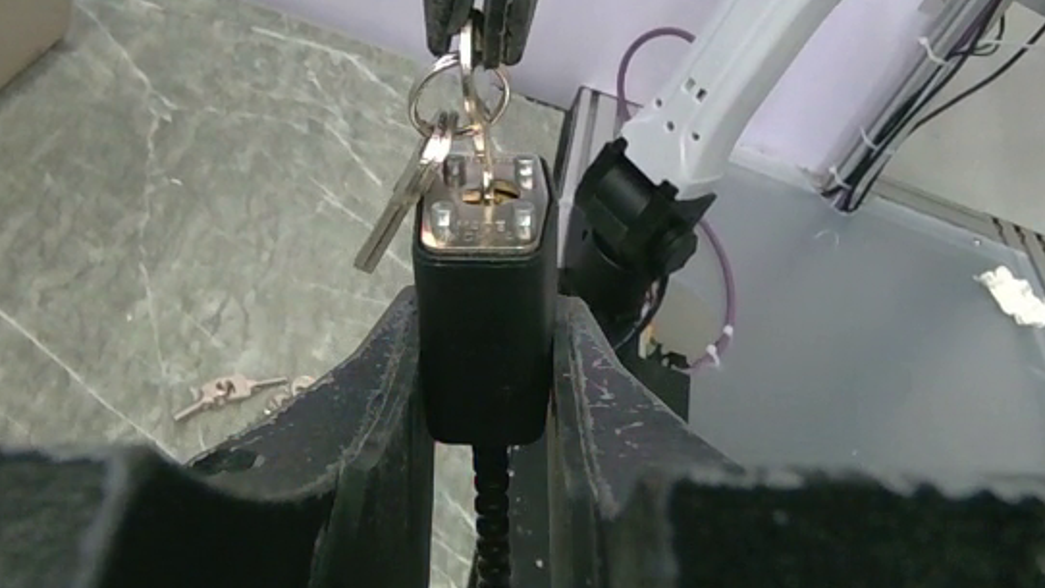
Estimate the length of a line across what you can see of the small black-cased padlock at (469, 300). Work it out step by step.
Actual size ≈ 1.9 cm
Endpoints: (417, 300), (556, 300)
Size in pixels = 556 − 417 = 139 px
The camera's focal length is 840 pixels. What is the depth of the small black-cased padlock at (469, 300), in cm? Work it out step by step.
Depth = focal length × actual size / size in pixels = 840 × 1.9 / 139 = 11.5 cm
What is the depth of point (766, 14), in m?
0.489
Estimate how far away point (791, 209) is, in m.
0.846
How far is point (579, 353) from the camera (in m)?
0.109
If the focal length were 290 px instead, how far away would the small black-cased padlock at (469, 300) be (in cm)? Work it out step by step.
Depth = focal length × actual size / size in pixels = 290 × 1.9 / 139 = 4.0 cm
